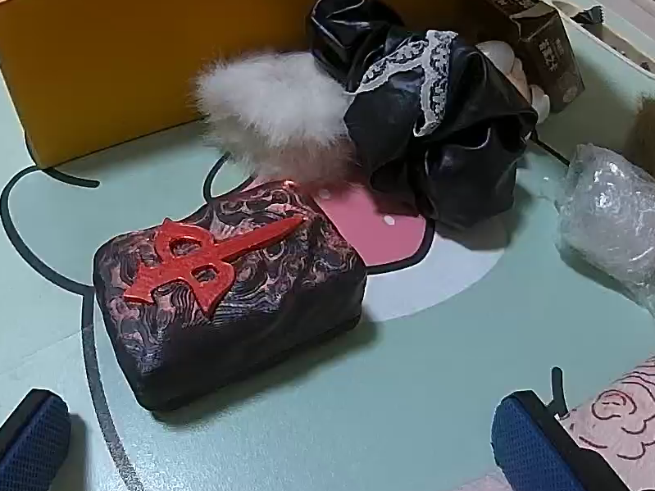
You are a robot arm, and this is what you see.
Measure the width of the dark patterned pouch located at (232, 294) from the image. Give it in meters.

0.044 meters, roughly.

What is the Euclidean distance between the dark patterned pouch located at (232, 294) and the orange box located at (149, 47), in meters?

My estimate is 0.097 meters.

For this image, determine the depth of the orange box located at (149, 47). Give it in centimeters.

I'd estimate 15.8 centimeters.

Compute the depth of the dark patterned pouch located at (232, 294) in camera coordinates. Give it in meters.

Depth: 0.115 meters.

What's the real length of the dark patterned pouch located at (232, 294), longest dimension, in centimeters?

6.2 centimeters or so.

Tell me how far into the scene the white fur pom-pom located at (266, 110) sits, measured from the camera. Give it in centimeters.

16.2 centimeters from the camera.

